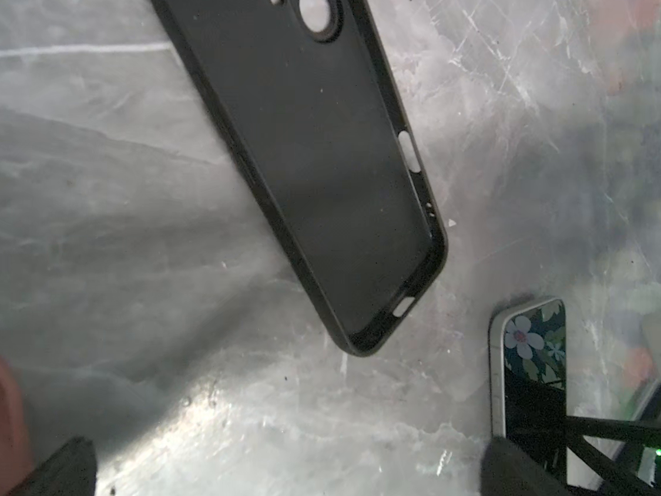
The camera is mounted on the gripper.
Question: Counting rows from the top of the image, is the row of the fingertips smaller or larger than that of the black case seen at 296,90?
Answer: larger

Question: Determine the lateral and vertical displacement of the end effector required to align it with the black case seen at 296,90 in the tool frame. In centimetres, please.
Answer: 0.4 right, 6.7 up

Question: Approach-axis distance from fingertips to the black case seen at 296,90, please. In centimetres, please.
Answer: 9.3

